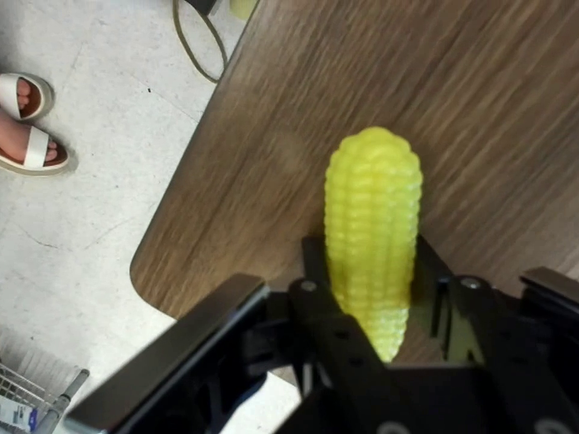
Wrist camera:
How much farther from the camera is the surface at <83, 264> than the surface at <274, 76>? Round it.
0.95 metres

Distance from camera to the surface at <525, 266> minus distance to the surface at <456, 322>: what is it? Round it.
0.05 metres

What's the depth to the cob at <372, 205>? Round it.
0.15 metres

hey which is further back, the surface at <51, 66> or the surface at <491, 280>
The surface at <51, 66>

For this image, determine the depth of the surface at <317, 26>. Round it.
0.16 metres

